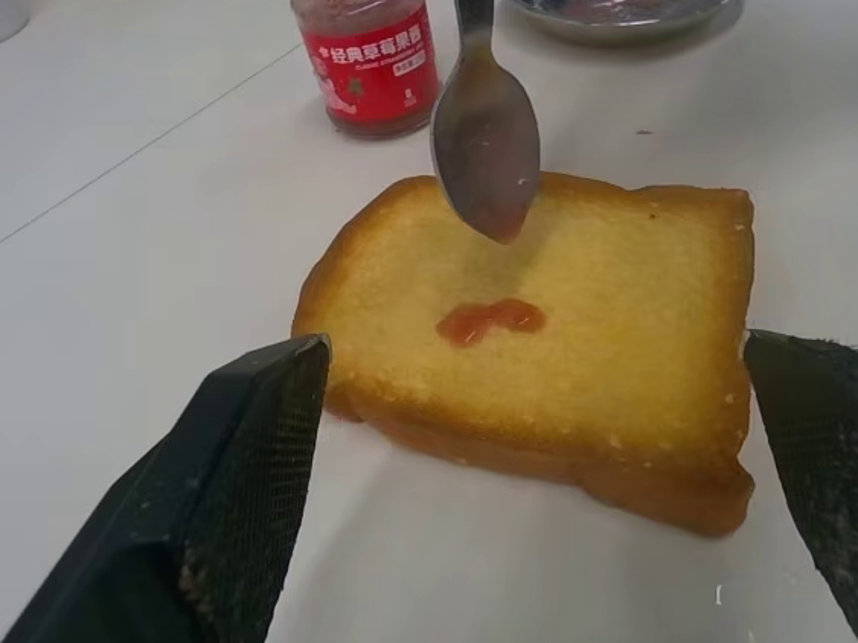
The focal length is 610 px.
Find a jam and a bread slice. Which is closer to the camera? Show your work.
Jam: pixel (368, 32), depth ≈ 25.2 cm
Bread slice: pixel (564, 343), depth ≈ 16.6 cm
Compare the depths: 16.6 < 25.2
Closer to the camera: bread slice
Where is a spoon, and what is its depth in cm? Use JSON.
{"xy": [483, 143], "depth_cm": 14.9}
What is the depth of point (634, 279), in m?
0.18
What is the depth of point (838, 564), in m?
0.08
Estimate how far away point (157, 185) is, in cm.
29.4
